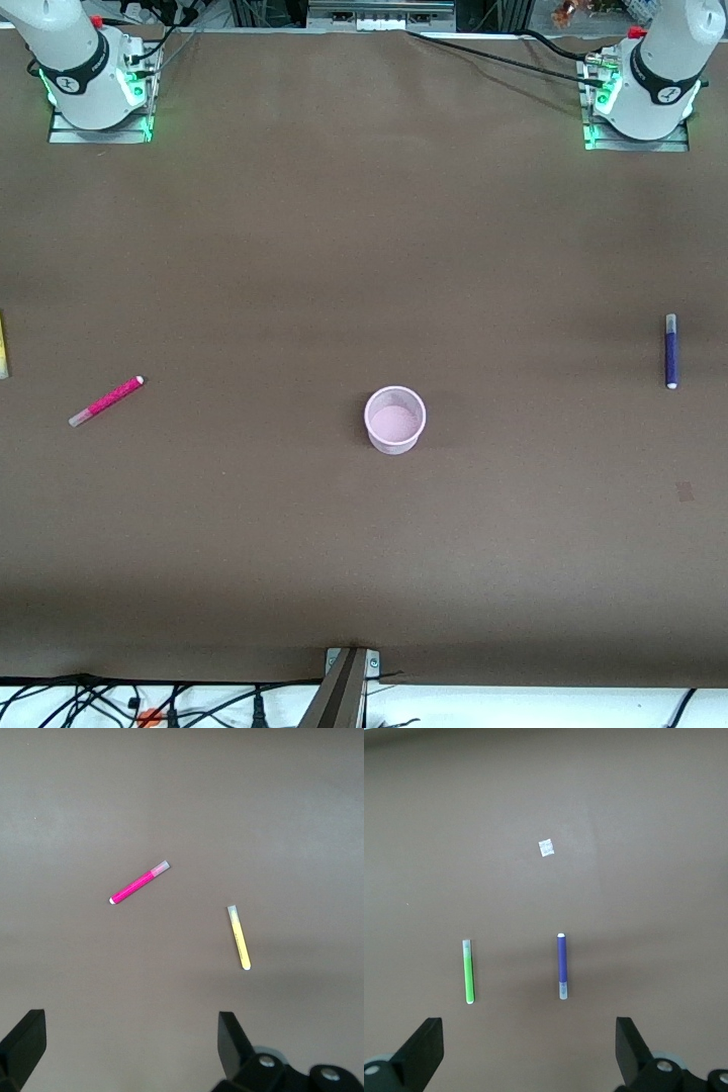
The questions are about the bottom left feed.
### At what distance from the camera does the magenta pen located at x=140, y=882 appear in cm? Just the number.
57.1

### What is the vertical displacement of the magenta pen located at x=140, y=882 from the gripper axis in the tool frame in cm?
up: 6.6

